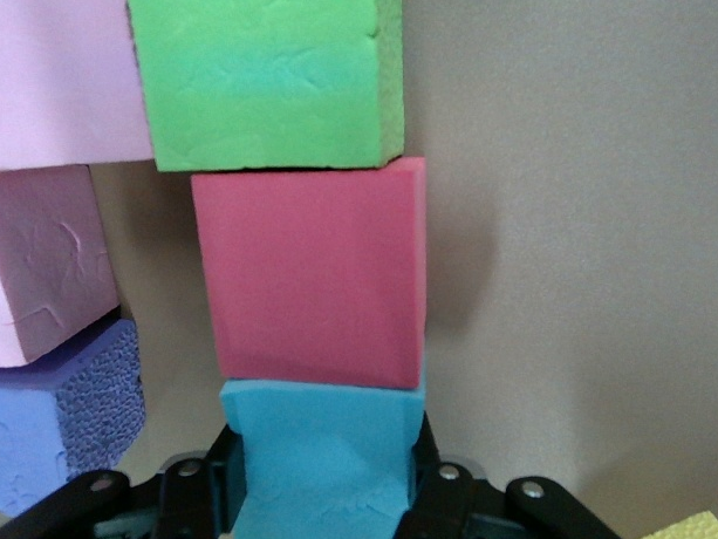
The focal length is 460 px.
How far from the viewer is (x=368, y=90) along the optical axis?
103mm

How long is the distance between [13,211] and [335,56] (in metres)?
0.119

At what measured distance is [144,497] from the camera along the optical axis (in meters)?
0.110

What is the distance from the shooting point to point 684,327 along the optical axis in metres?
0.164

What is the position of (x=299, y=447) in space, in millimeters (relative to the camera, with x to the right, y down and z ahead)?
(-18, 53, 136)

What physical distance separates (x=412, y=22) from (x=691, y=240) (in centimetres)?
12.0

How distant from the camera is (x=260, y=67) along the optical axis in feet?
0.345

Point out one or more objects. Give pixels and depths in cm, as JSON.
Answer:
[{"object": "red block", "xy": [316, 282], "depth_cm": 11.9}, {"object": "green block", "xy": [267, 76], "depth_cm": 10.6}, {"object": "purple block", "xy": [52, 423], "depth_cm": 15.6}, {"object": "light blue block", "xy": [321, 452], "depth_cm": 13.5}]

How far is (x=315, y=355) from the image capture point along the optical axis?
0.127m

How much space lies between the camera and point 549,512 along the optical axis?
0.321 ft

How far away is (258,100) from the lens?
4.23 inches

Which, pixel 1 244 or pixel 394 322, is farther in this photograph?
pixel 1 244

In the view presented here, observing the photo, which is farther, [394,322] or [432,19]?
[432,19]

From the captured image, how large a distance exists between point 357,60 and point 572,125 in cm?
8.6

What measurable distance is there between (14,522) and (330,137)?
10.7 cm

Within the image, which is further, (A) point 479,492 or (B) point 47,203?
(B) point 47,203

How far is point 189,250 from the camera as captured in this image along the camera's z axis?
0.190 metres

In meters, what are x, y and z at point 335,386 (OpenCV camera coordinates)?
(-0.007, 0.033, 0.129)
